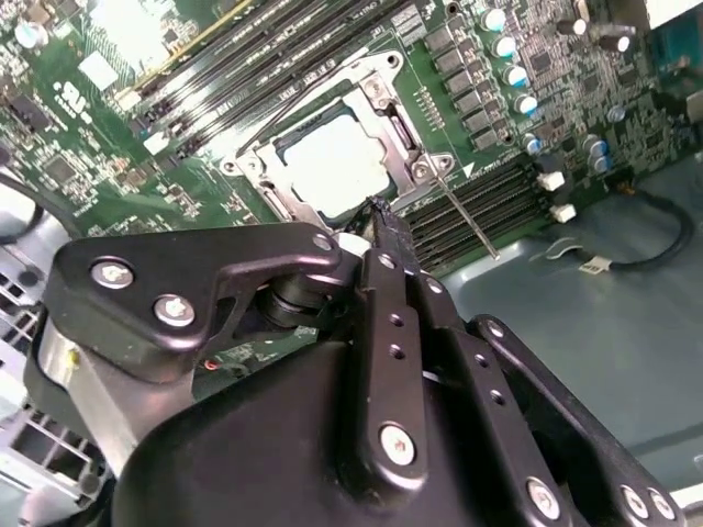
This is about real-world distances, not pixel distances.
The Euclidean distance from point (629,343) to point (324,425) measures 151 mm.
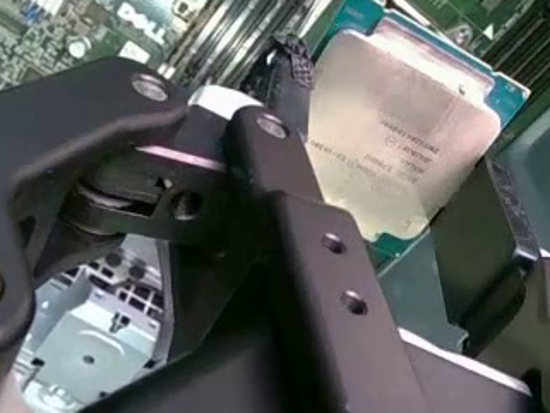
The Euclidean distance from point (256,31) to point (67,19) measures 96 mm.
